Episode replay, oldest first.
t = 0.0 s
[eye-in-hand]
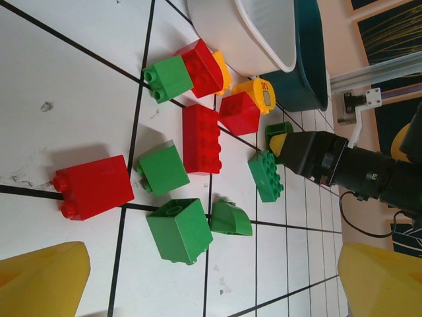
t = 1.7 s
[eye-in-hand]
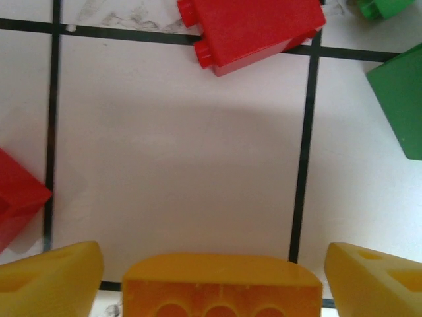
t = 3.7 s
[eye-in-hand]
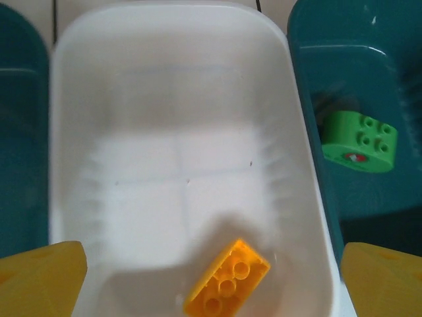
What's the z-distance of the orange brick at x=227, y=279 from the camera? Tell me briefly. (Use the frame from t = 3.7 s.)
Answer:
Roughly 7.3 inches from the viewpoint.
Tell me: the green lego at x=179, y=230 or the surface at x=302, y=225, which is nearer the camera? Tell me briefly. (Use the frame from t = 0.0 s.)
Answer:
the green lego at x=179, y=230
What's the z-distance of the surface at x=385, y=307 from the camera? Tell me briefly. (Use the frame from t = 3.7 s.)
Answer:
2.9 inches or so.
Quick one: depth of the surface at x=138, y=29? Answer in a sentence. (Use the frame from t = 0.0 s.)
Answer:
That's 8.7 inches.
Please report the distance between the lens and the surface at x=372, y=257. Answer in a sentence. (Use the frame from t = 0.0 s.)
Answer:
The surface at x=372, y=257 sits about 3.1 inches away.
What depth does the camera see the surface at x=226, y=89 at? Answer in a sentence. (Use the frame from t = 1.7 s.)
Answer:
It's 4.0 inches away.
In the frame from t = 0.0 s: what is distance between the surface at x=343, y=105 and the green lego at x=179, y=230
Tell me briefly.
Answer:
Around 11.0 inches, point to point.
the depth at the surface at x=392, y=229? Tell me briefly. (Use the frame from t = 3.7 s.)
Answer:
Maybe 9.2 inches.
